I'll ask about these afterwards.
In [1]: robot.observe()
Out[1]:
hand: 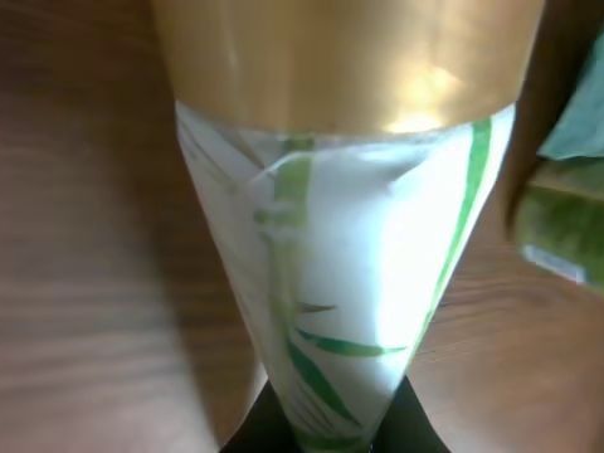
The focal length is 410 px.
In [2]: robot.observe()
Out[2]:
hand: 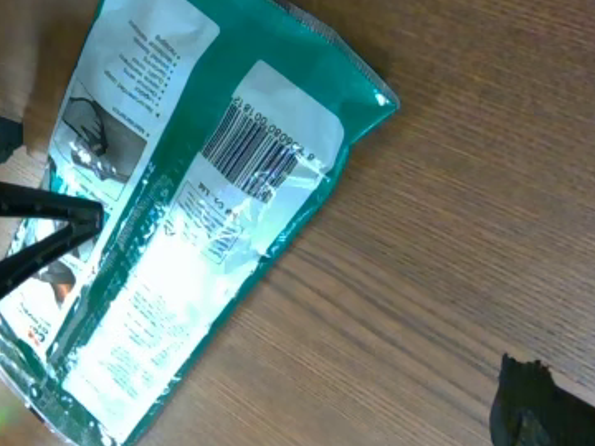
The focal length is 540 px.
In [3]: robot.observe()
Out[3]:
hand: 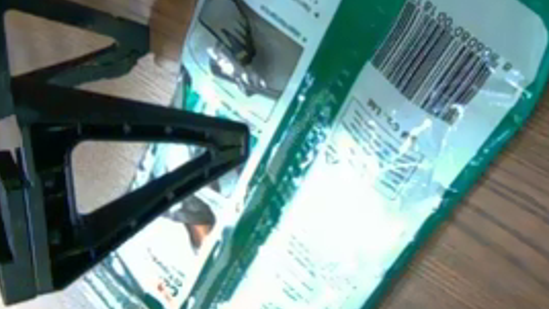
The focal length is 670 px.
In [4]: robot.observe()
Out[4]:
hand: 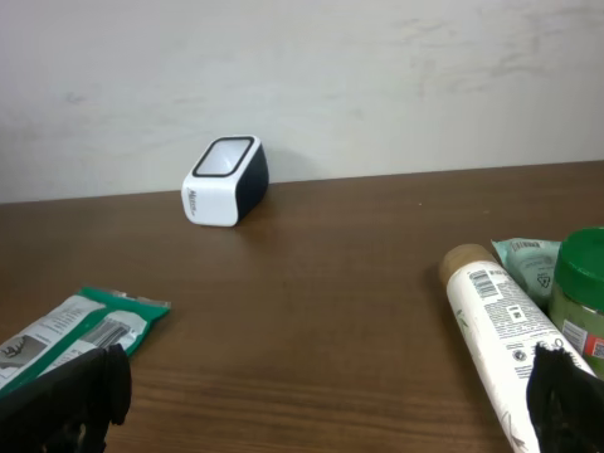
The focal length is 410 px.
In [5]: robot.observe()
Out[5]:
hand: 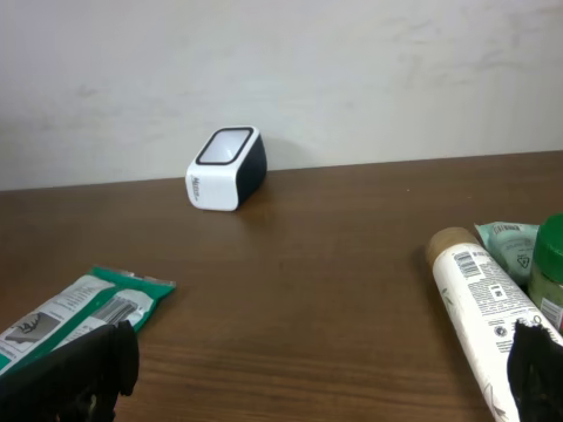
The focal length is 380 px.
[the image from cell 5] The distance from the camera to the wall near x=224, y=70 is 608 mm.
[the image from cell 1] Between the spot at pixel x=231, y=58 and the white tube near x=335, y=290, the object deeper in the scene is the spot at pixel x=231, y=58.
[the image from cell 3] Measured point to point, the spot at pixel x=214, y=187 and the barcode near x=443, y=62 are 133 mm apart.
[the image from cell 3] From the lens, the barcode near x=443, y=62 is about 207 mm away.
